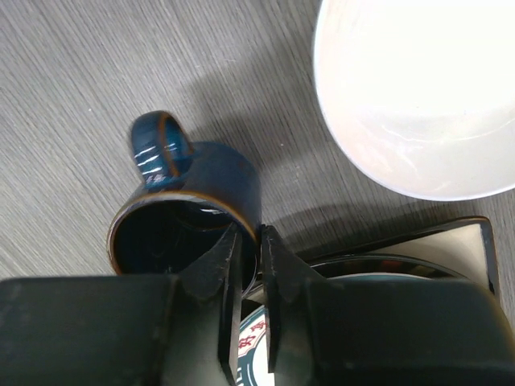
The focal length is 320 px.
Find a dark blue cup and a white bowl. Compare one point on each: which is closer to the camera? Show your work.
Dark blue cup: pixel (201, 188), depth ≈ 12.2 cm
White bowl: pixel (415, 75), depth ≈ 16.0 cm
Compare the depths: 12.2 < 16.0
Answer: dark blue cup
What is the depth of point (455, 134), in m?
0.152
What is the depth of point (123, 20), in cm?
16.3
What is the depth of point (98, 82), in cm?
17.7
